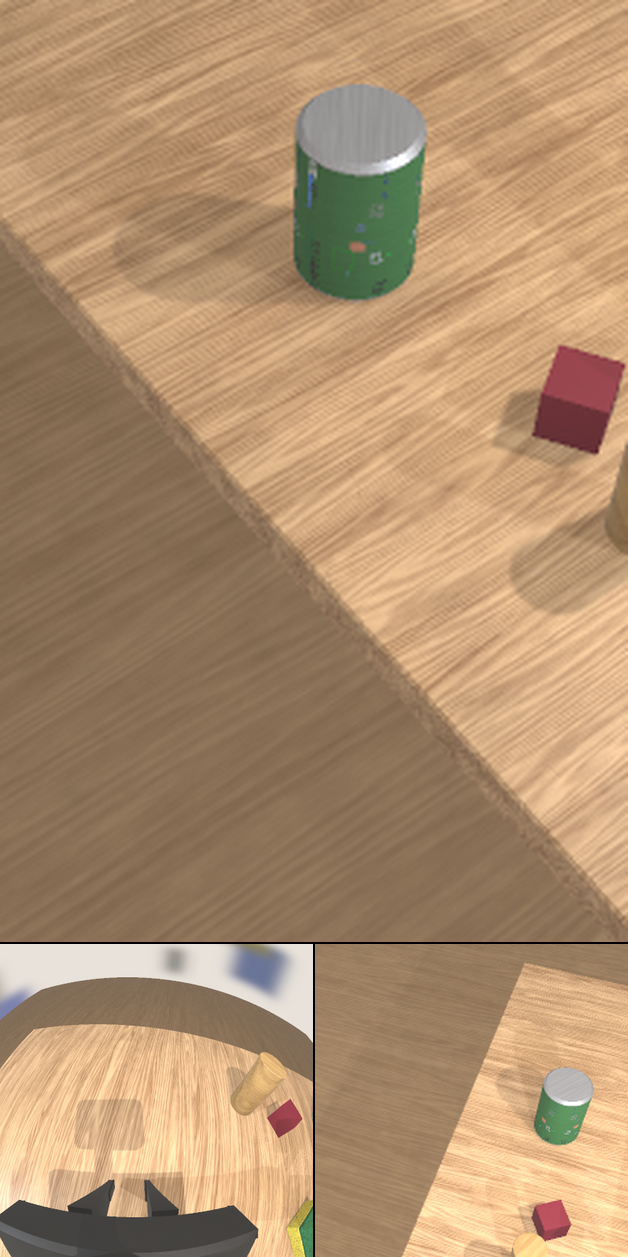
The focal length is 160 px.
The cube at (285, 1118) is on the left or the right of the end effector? right
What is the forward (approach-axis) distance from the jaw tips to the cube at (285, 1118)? 0.4 inches
